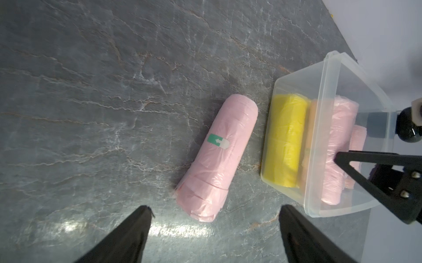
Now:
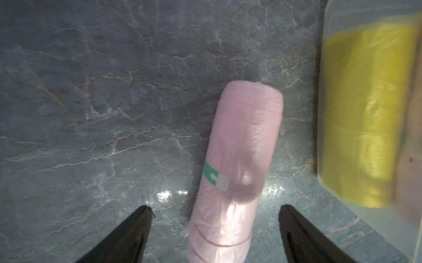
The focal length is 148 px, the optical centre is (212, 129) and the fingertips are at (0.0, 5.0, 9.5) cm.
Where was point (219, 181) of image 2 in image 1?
[222, 143]
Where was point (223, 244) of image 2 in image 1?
[216, 186]
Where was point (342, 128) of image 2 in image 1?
[277, 140]
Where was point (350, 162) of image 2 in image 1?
[280, 158]
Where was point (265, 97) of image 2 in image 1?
[253, 106]
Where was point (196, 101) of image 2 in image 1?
[207, 99]
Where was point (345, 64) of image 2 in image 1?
[281, 108]
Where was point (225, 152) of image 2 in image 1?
[230, 126]
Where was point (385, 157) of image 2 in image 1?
[295, 157]
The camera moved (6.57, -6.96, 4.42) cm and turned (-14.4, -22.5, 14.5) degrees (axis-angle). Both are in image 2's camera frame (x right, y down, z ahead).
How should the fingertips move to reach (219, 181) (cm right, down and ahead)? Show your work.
Same point in image 1: (222, 143)
Lens distortion: small
With the camera's turn undone = (222, 143) rotated by (14.4, 22.5, -14.5) degrees = (284, 93)
Parallax in y = 93 - 181 = -88 px
Pixels from centre = 93 - 129 = -36 px
Depth = (focal length · move down - pixels from centre · move ahead) / parallax = (148 · (-6.96) - (-36) · 4.42) / (-88) = (-1030.08 - (-159.12)) / (-88) = -870.96 / (-88) = 9.9 cm
Right of the camera ≈ 0.5 cm
Down from the camera ≈ 3.2 cm
From the fingertips = (right, down, depth) - fingertips = (0.5, 3.2, 9.9) - (0.0, 5.0, 9.5) = (0.5, -1.8, 0.4) cm
Between the fingers? maybe
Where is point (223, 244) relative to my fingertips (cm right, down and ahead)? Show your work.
Same point in image 1: (216, 186)
Lens distortion: small
With the camera's turn undone = (216, 186) rotated by (14.4, 22.5, -14.5) degrees = (286, 139)
Parallax in y = 139 - 244 = -105 px
Pixels from centre = 139 - 129 = 10 px
Depth = (focal length · move down - pixels from centre · move ahead) / parallax = (148 · (-6.96) - 10 · 4.42) / (-105) = (-1030.08 - 44.2) / (-105) = -1074.28 / (-105) = 10.2 cm
Right of the camera ≈ 0.8 cm
Down from the camera ≈ 7.5 cm
From the fingertips = (right, down, depth) - fingertips = (0.8, 7.5, 10.2) - (0.0, 5.0, 9.5) = (0.8, 2.5, 0.7) cm
Between the fingers? no
